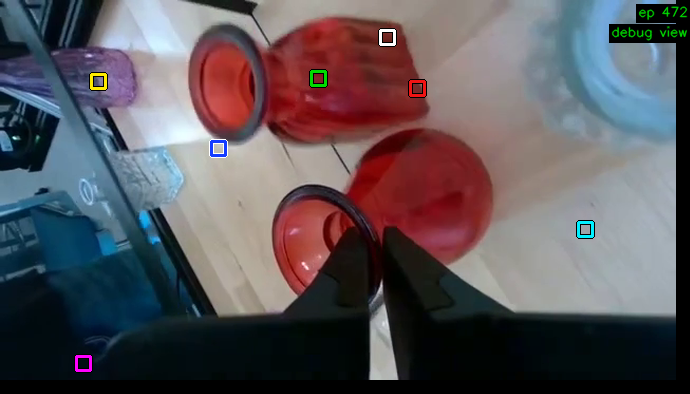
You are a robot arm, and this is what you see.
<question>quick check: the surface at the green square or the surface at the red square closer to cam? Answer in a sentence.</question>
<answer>It looks like the surface at the green square is nearer.</answer>
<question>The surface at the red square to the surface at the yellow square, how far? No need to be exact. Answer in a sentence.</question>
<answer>It comes to 0.39 meters.</answer>
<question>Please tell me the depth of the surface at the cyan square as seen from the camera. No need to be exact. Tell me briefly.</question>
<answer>0.19 meters or so.</answer>
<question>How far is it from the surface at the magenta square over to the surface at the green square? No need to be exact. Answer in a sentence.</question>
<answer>I get 0.80 meters.</answer>
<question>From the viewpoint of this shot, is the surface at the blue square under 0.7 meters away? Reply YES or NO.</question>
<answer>YES</answer>
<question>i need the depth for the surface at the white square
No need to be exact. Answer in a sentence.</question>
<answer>It's roughly 0.16 meters from the lens.</answer>
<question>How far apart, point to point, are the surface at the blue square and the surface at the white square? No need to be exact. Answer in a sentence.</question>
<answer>The distance is about 0.24 meters.</answer>
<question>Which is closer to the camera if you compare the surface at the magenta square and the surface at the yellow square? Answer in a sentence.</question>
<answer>It looks like the surface at the yellow square is nearer.</answer>
